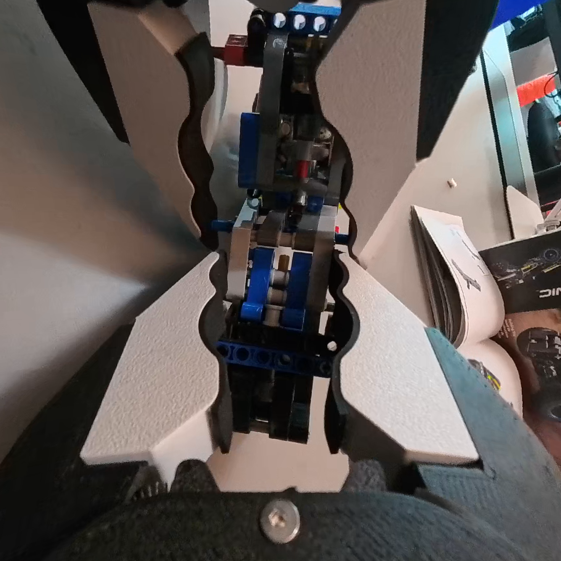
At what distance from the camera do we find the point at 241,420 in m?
0.137

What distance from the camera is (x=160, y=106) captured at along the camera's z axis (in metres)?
0.102

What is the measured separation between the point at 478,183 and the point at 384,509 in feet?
1.563

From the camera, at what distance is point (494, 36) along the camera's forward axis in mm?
631

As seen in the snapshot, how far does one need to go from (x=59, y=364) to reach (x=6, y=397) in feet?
0.057

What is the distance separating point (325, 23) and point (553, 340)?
0.343m

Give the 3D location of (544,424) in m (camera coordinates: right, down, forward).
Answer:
(0.266, 0.145, 0.340)

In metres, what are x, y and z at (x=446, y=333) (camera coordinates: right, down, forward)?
(0.143, 0.046, 0.291)

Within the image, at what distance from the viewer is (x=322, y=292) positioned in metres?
0.136

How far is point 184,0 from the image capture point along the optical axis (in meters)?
0.083

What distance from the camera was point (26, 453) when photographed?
61 millimetres

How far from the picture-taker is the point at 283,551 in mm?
46

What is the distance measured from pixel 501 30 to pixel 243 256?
2.809ft

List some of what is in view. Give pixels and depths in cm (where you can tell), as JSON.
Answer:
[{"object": "curled open booklet", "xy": [460, 273], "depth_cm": 29.3}, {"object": "perforated blue crossbeam", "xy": [275, 354], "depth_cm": 12.9}, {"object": "white tabletop", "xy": [391, 243]}, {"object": "toy-brick chassis", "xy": [283, 273], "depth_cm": 14.2}]

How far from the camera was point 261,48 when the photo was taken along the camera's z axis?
13.4 centimetres
